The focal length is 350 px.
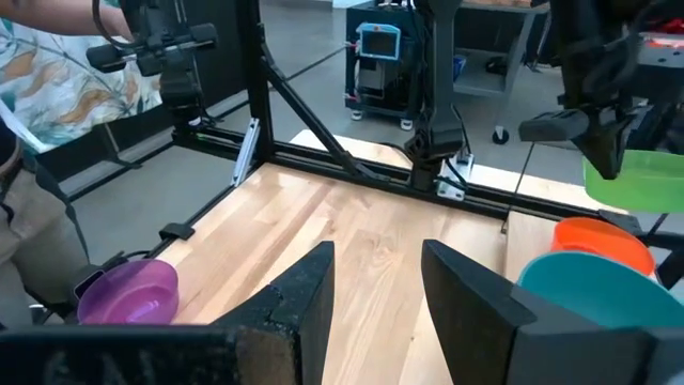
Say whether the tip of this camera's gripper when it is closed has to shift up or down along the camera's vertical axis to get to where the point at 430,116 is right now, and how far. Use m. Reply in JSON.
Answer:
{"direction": "up", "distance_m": 0.159}

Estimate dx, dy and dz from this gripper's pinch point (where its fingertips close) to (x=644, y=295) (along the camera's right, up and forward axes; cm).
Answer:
(27.0, -7.4, 20.9)

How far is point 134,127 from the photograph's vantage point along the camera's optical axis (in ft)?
7.243

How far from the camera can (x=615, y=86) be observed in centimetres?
33.5

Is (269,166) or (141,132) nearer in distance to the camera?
(269,166)

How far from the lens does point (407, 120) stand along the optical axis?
9.539 ft

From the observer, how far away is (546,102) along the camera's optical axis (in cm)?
330.2

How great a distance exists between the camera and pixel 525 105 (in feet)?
10.563

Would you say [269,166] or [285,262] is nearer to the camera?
[285,262]

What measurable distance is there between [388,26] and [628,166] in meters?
2.516

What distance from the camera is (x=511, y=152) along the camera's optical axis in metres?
2.572

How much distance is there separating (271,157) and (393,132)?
2.115 meters

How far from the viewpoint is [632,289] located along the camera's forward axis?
0.326 metres

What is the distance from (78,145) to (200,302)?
202.3cm

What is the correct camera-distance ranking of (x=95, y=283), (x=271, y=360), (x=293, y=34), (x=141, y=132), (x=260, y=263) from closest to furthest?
(x=271, y=360), (x=95, y=283), (x=260, y=263), (x=141, y=132), (x=293, y=34)

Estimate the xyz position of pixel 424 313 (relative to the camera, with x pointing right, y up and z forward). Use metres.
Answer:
(0.114, -0.164, 0.482)

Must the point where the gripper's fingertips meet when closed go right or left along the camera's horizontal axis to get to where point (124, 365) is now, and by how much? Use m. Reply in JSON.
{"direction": "left", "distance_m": 0.034}

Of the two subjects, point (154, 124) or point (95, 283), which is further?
point (154, 124)

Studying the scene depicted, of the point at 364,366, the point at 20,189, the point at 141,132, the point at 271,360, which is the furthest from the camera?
the point at 141,132

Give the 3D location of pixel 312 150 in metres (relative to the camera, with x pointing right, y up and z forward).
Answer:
(-0.072, 0.109, 0.826)

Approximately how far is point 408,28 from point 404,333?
105.56 inches

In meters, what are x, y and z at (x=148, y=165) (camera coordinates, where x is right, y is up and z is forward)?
(-1.289, 0.205, 2.283)

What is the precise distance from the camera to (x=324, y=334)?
0.280 ft

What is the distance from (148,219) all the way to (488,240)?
69.65 inches

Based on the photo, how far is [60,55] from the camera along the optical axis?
155.9cm

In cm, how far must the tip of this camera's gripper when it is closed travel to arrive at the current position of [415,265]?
46.7

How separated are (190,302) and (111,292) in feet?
0.354
